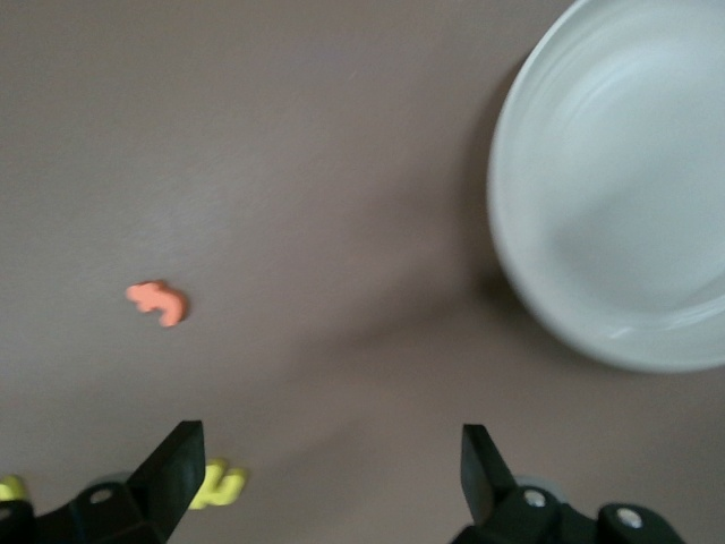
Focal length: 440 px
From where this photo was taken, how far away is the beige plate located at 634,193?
0.230 meters
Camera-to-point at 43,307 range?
0.254 meters
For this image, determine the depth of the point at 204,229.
0.244 meters
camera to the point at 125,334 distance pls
0.256 meters
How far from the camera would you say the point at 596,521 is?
0.100 meters
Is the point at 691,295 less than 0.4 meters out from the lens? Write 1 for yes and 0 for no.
1
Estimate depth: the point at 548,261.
0.231 meters
